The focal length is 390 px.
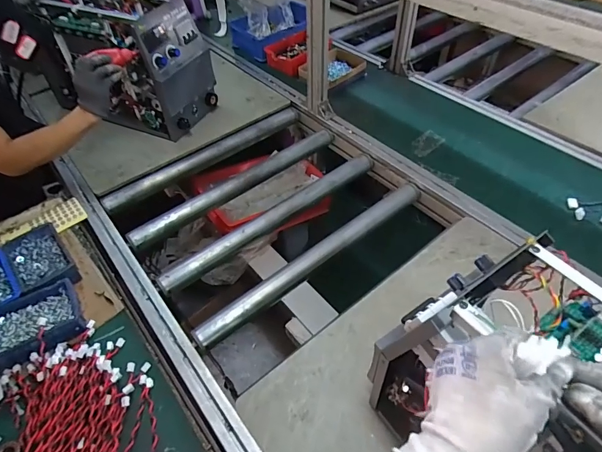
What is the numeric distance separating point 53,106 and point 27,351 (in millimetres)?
1048

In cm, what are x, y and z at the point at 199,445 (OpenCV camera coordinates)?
(-14.4, 31.1, 55.1)

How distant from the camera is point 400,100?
3.822 ft

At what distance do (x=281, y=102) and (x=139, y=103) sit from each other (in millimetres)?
422

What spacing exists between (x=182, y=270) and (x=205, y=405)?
0.904 feet

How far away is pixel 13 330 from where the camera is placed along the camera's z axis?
648 mm

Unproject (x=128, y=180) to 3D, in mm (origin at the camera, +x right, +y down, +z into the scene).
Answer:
(-438, -117, 974)

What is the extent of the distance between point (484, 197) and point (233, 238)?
1.896ft

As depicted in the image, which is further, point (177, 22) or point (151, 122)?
point (151, 122)

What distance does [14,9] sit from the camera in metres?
0.728

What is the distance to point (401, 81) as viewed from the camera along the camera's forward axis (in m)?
1.251

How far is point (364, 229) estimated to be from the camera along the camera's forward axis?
867 mm

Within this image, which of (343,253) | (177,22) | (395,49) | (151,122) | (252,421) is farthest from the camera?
(343,253)

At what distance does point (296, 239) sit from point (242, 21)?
2.816 feet

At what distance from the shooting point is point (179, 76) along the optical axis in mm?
1007

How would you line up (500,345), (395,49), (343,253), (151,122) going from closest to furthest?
(500,345) → (151,122) → (395,49) → (343,253)

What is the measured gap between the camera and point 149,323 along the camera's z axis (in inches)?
27.43

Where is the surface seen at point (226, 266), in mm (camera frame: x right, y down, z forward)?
(-215, 115, 1110)

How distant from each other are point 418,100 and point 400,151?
269 mm

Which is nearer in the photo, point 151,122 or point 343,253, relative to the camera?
point 151,122

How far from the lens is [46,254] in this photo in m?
0.759

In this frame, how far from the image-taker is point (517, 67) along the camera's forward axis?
4.199 ft

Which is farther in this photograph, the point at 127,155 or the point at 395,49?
the point at 395,49
